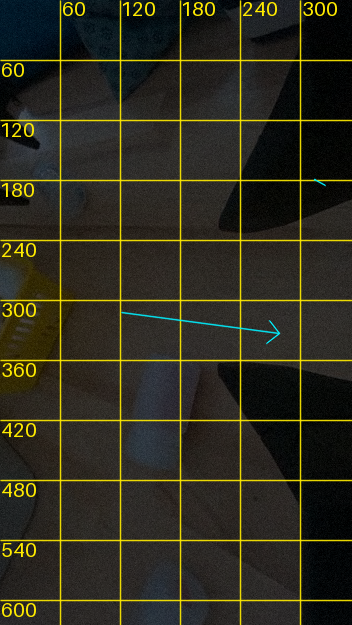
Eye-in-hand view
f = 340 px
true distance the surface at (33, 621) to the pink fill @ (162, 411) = 0.183 m.
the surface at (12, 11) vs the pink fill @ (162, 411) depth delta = 0.212 m.
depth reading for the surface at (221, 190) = 0.244 m.
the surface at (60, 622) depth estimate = 0.211 m.
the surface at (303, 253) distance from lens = 0.200 m.
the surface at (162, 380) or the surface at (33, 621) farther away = The surface at (33, 621).
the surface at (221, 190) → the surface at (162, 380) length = 0.142 m.
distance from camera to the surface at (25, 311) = 0.250 m.
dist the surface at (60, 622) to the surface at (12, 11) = 0.593 m.
